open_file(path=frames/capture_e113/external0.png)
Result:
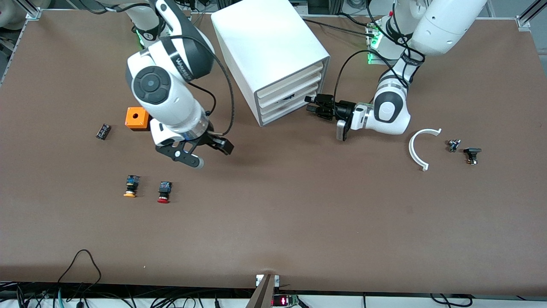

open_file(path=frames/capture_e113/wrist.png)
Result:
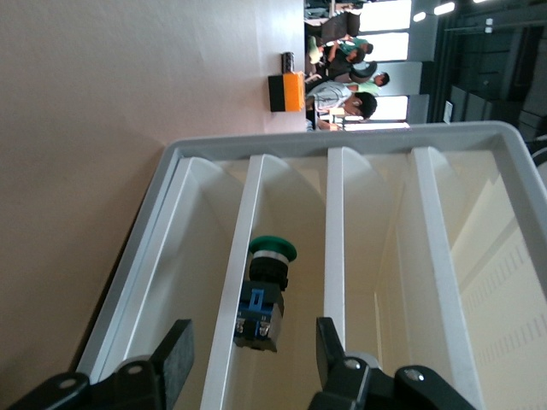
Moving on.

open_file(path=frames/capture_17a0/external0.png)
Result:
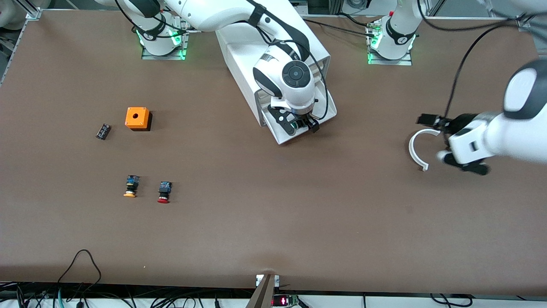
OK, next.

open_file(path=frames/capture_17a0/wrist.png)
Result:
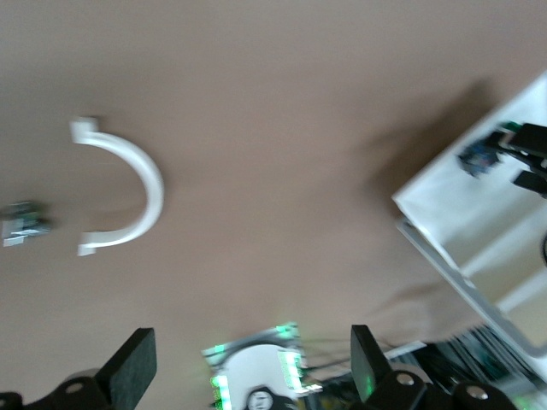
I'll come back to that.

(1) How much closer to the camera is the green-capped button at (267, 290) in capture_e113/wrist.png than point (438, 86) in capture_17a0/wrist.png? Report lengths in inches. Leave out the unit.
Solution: 10.1
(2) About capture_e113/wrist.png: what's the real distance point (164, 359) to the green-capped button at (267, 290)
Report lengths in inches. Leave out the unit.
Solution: 4.2
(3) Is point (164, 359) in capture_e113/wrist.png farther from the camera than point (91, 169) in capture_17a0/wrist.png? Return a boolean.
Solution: False
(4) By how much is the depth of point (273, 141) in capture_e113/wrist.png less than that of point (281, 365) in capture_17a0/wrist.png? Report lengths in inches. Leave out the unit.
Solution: 15.9
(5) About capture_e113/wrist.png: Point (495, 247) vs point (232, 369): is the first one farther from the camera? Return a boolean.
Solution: True
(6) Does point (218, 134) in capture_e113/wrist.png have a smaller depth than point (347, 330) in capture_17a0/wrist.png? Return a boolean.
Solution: True
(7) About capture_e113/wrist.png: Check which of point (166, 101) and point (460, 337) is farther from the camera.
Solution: point (166, 101)
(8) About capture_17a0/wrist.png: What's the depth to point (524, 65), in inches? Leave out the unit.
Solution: 19.4
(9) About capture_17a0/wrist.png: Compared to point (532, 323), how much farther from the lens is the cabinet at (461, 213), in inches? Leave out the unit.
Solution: 4.4
